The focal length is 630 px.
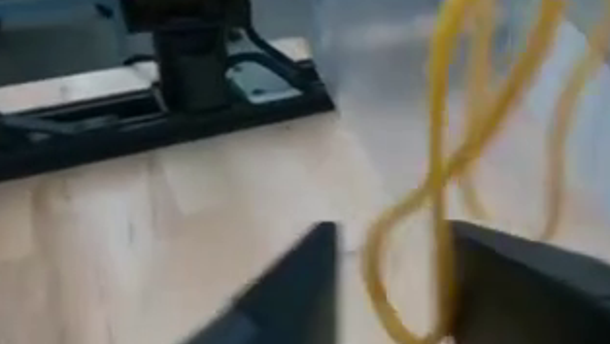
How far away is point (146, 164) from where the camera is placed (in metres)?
0.453

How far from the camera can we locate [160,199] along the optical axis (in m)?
0.413

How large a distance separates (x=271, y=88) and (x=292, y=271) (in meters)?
0.430

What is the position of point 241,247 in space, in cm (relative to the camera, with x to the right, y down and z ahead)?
(-3.6, 4.3, 36.4)

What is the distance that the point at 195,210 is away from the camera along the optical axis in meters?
0.400

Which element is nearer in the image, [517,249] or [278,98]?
[517,249]

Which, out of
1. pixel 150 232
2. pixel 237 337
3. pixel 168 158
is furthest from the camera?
pixel 168 158

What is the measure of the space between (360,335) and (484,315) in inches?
8.80

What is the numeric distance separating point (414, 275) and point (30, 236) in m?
0.229

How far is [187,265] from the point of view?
0.353 m

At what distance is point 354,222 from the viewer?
1.250 ft

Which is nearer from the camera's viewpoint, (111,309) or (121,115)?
(111,309)

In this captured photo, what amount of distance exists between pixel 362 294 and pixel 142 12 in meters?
0.243

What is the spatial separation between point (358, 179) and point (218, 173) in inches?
3.79

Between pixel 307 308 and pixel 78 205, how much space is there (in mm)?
369

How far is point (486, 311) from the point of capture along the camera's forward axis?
0.279ft

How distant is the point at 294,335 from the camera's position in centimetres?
6.6

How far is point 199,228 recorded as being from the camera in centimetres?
38.3

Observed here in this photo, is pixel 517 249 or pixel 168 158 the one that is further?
pixel 168 158

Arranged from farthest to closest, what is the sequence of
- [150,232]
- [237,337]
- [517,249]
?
[150,232] → [517,249] → [237,337]

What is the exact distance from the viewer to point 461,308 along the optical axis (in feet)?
0.320

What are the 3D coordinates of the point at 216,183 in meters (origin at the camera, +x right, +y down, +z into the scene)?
(-0.059, 0.007, 0.427)

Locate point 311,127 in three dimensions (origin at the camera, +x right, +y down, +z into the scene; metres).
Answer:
(0.006, -0.035, 0.493)
